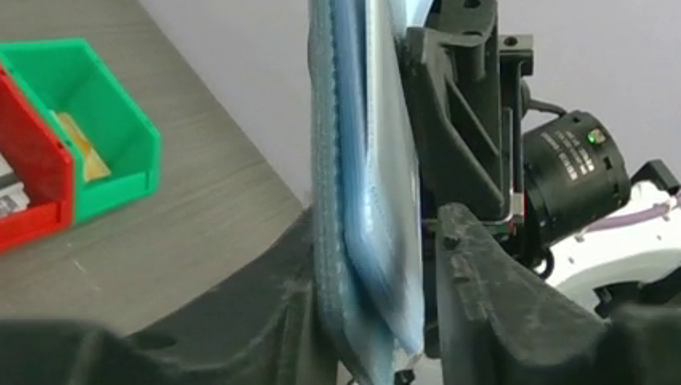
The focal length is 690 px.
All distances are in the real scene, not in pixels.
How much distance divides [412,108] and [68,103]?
683mm

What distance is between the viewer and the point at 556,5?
32.58 inches

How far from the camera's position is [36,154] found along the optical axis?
65.2cm

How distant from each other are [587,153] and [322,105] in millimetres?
254

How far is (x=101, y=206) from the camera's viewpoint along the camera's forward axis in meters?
0.70

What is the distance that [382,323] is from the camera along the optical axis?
12.9 centimetres

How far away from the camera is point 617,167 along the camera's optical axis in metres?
0.34

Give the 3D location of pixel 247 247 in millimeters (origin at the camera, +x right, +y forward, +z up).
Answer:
(-111, 869, -65)

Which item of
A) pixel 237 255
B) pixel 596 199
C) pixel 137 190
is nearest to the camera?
pixel 596 199

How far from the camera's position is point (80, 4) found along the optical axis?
0.94 meters

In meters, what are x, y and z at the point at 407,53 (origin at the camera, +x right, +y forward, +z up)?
(0.017, 0.168, 0.034)

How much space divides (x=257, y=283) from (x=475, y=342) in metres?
0.03

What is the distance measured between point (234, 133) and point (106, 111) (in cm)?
26.5

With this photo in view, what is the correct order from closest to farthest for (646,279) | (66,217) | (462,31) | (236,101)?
1. (462,31)
2. (646,279)
3. (66,217)
4. (236,101)

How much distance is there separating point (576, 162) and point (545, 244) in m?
0.04

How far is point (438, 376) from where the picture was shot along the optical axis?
63.5 cm

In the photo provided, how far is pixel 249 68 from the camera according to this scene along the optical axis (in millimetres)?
1022

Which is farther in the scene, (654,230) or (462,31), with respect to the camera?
(654,230)

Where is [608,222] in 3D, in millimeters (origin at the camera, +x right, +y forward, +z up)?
(180, 455, -20)

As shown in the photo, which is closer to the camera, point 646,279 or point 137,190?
point 646,279

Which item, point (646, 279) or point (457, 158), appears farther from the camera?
point (646, 279)

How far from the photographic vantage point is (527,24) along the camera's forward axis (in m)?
0.85

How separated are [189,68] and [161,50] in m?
0.05
